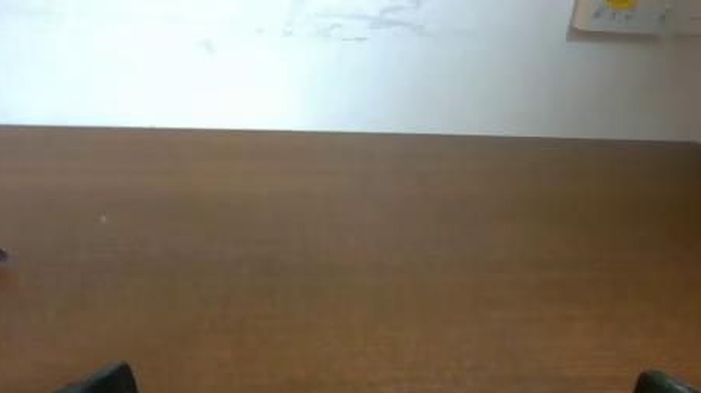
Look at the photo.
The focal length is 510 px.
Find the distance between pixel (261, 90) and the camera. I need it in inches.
23.6 in

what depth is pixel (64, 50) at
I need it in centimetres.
56.3 cm

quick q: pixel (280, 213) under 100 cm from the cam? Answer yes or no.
Yes

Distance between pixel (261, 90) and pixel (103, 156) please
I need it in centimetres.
18.3 cm

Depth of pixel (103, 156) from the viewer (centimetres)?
55.0 cm

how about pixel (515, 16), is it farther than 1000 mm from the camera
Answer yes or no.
No

